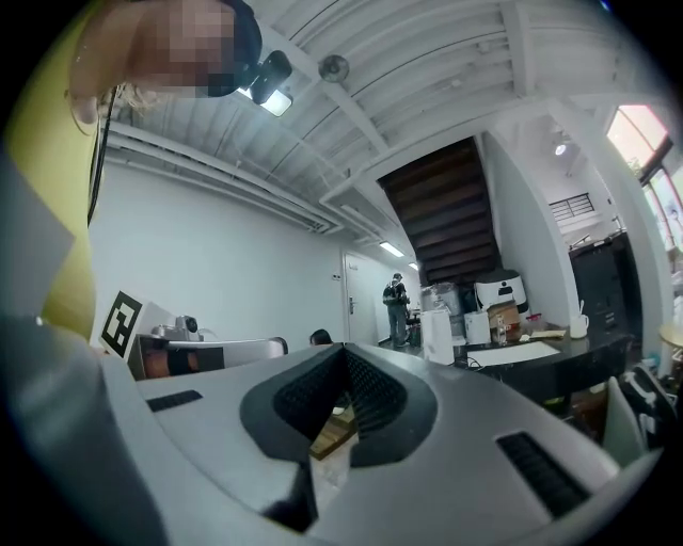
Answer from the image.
| the staircase near (442, 208) z-depth | 196 cm |
| camera depth of the point at (408, 209) | 217 cm |
| depth separation the point at (424, 145) to the point at (300, 272) | 111 cm |
| the point at (275, 183) distance to camera | 202 cm |
| the point at (286, 310) z distance from camera | 209 cm |
| the point at (408, 209) / the staircase near (442, 208) distance | 48 cm |
| measured distance the point at (300, 272) to the point at (407, 171) | 204 cm |
| the point at (407, 171) camera range | 176 cm |
